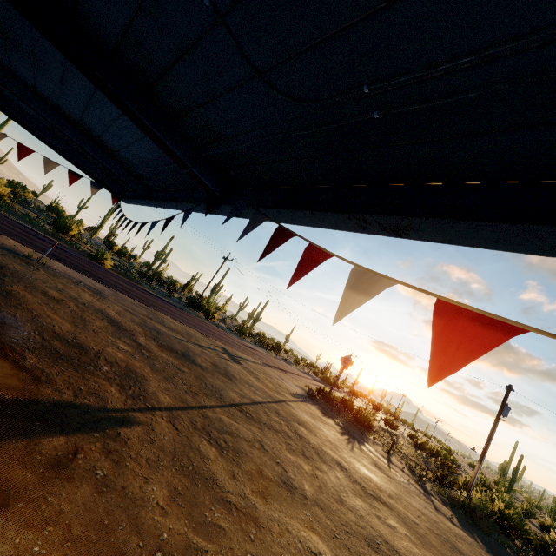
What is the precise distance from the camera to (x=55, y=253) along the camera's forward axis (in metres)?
15.7

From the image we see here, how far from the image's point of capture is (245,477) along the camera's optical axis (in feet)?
20.7

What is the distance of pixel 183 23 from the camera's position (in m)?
1.74

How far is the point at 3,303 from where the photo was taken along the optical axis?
714 cm

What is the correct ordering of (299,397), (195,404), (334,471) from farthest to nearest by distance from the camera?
(299,397) → (334,471) → (195,404)

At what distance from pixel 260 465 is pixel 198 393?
3.22 m

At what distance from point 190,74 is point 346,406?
31801mm

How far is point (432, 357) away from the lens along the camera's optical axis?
44.9 inches

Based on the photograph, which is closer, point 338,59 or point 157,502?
point 338,59

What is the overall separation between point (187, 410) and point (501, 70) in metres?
8.70

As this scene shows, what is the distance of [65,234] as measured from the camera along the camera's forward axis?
23.9 meters

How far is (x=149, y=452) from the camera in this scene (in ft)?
16.9

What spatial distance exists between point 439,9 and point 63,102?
537cm

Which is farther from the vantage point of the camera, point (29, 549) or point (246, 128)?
point (29, 549)

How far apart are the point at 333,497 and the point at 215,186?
8.95 meters

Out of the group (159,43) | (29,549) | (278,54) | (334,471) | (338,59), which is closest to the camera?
(338,59)

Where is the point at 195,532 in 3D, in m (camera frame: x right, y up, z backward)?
(-1.23, -3.77, -4.13)

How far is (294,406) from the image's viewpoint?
1552 centimetres

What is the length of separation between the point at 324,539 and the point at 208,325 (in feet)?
78.5

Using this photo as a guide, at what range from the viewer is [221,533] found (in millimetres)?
4383

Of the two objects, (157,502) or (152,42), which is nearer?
(152,42)

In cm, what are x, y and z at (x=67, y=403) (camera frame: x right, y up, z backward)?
(-389, -232, -513)

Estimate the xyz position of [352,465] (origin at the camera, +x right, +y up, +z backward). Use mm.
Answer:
(3106, -7829, -11625)
